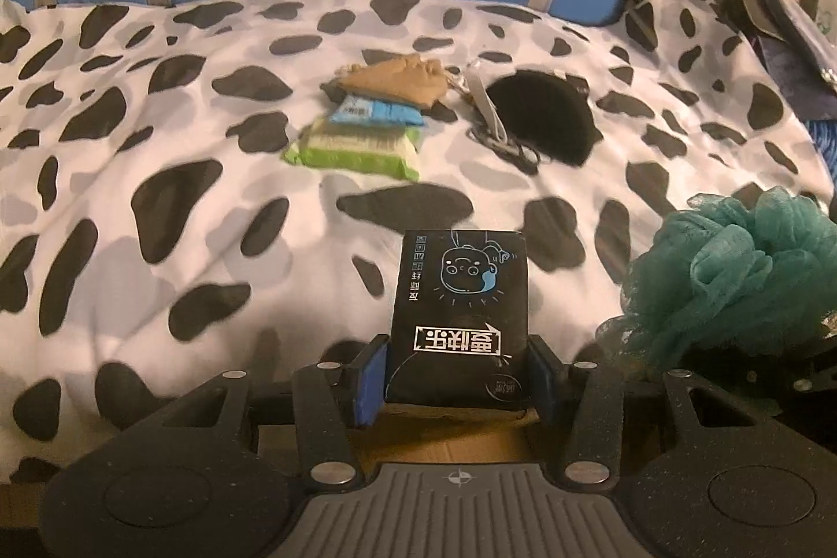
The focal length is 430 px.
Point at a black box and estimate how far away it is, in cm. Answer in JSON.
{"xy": [457, 347], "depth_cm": 13.4}
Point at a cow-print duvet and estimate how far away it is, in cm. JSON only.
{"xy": [165, 254], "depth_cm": 25.1}
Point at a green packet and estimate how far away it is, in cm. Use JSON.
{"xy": [386, 152], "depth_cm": 33.9}
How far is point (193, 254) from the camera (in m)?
0.256
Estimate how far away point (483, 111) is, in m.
0.412
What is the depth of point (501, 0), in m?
0.613
